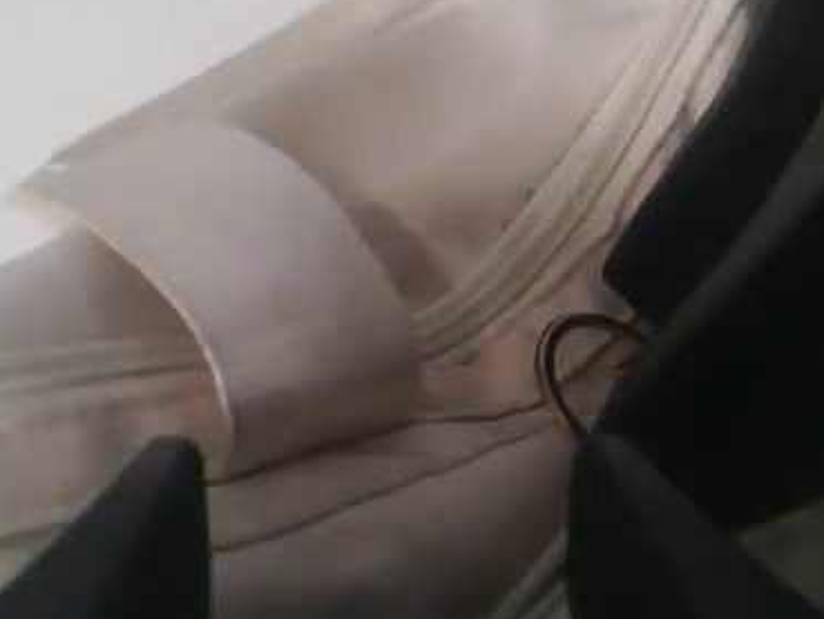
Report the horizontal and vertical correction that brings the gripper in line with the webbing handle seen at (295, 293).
Left by 1.2 centimeters and up by 1.0 centimeters
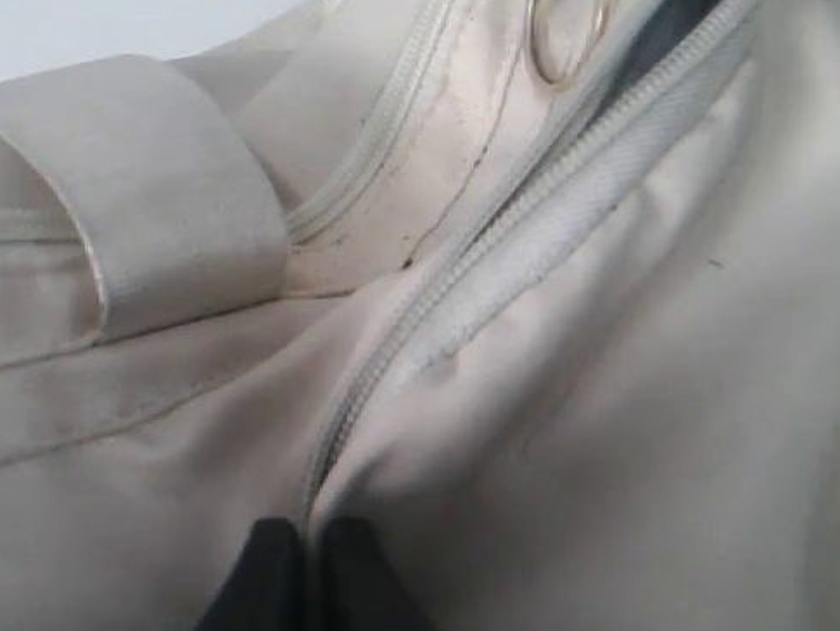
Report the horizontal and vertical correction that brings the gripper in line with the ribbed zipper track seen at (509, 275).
Right by 3.4 centimeters and up by 3.4 centimeters
